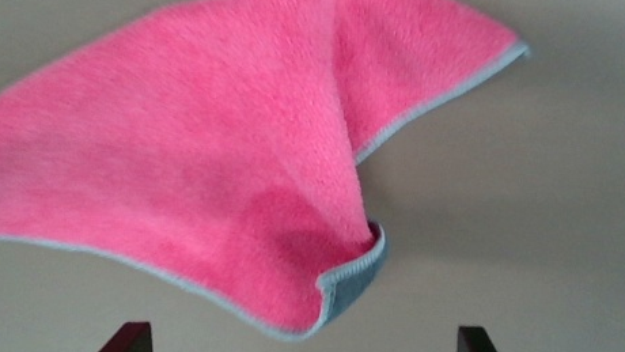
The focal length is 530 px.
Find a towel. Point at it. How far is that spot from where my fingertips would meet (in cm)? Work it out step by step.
Where the fingertips would meet: at (309, 336), depth ≈ 16.4 cm
Towel: at (188, 148), depth ≈ 24.8 cm
Ahead = object depth − fingertip depth = 24.8 − 16.4 = 8.4 cm
Right of the fingertips ≈ -6.3 cm
Down from the fingertips ≈ -5.8 cm
Straight-line distance = √(ahead² + right² + down²) = √(8.4² + (-6.3)² + (-5.8)²) = 12.0 cm
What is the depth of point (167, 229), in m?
0.27
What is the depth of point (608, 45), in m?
0.23
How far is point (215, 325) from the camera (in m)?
0.30
